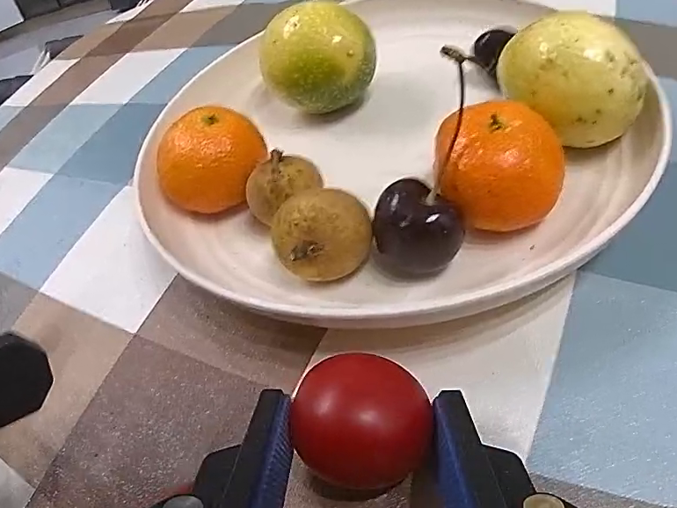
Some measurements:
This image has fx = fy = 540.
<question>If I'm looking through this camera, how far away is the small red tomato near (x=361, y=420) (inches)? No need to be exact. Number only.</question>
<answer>4</answer>
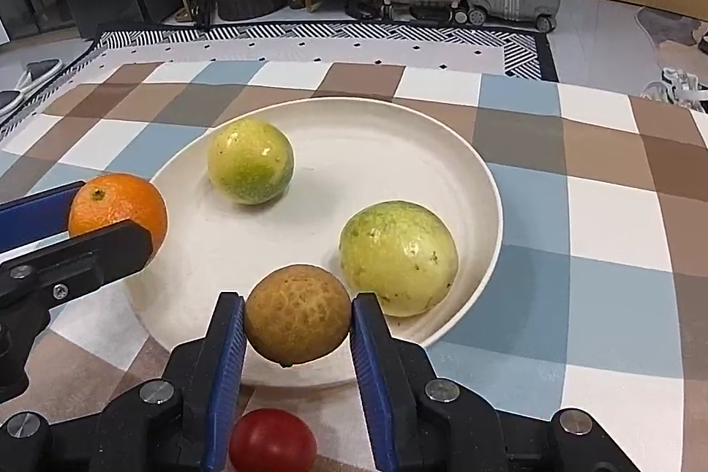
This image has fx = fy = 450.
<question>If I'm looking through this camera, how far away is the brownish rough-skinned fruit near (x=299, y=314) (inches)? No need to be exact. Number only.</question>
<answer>4</answer>
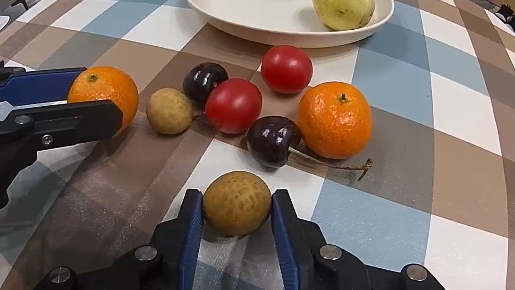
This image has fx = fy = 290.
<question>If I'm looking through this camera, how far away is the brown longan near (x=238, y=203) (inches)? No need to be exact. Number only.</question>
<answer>4</answer>
